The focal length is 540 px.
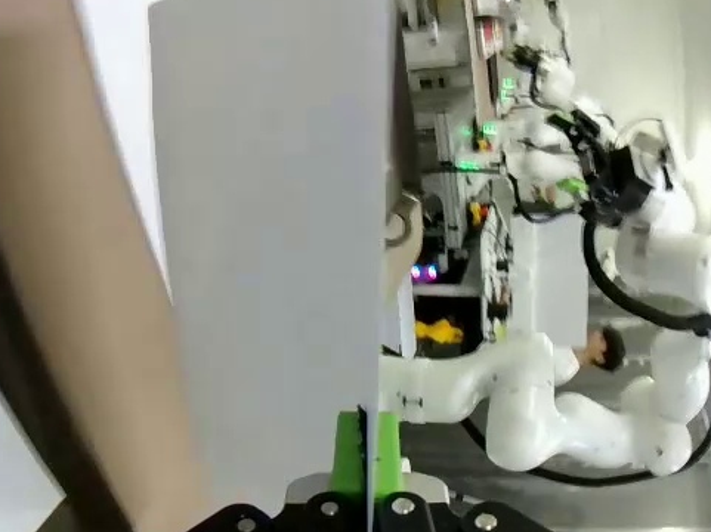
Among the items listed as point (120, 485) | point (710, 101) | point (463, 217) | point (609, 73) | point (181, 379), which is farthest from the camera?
point (609, 73)

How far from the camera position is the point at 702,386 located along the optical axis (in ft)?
2.608

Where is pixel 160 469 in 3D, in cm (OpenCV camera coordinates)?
(-13.4, 13.9, 33.1)

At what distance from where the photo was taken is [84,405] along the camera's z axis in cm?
27.1

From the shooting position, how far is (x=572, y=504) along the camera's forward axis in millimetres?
3441

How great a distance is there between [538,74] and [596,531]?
10.213ft

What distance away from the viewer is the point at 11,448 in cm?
21.6

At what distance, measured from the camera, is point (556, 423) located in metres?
0.854

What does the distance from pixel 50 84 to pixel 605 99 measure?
534.3cm

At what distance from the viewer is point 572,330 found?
8.040 feet

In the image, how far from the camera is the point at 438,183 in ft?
7.399

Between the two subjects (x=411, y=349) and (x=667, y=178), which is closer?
(x=667, y=178)

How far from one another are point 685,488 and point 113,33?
4.376 m

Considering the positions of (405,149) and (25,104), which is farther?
(405,149)

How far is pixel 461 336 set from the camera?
269.3cm

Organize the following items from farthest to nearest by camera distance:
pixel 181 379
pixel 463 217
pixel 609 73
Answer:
pixel 609 73 > pixel 463 217 > pixel 181 379

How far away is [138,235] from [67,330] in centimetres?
8.0

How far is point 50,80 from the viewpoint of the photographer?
9.53 inches

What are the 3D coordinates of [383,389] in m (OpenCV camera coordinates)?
(0.049, 0.213, 0.904)

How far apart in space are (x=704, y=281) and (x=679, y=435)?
0.387 metres

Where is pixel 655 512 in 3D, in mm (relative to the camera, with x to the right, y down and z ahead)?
(2223, 1806, 3201)

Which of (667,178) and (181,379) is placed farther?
(667,178)

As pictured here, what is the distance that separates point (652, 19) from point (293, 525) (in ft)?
17.738
